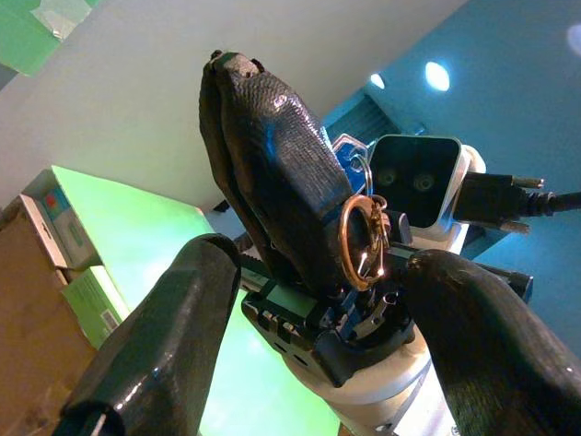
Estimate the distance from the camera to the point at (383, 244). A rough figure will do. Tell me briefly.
Approximately 113 mm.
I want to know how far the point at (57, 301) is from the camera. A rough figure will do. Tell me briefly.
510 mm or so.
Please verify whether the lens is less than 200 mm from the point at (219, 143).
yes
